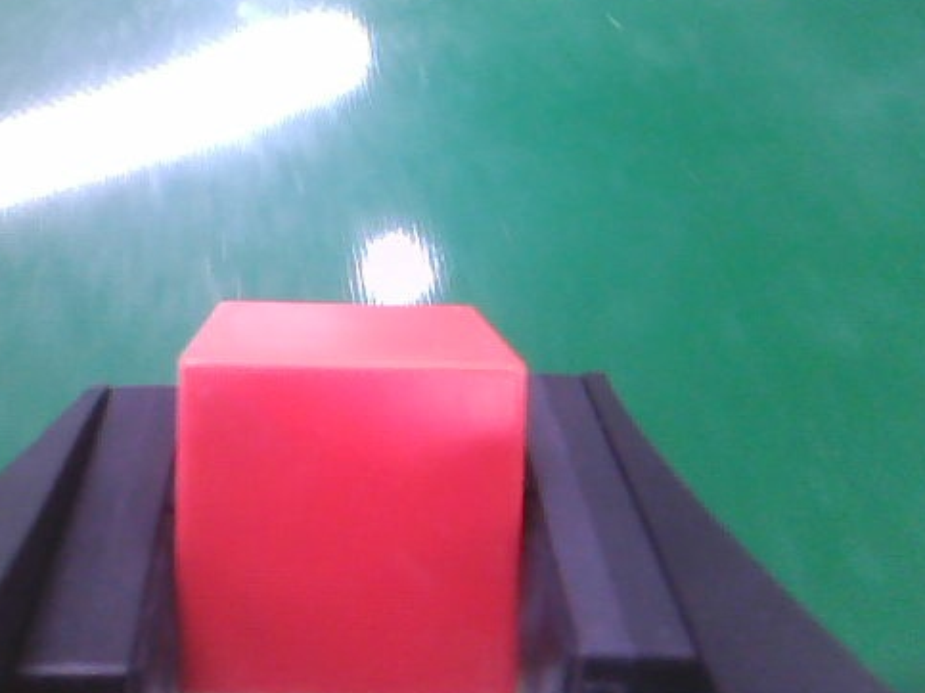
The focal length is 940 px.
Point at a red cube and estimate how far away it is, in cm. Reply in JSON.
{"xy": [353, 433], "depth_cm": 9.5}
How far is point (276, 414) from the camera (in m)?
0.095
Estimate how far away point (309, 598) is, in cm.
9.8
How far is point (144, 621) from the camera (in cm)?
8.1
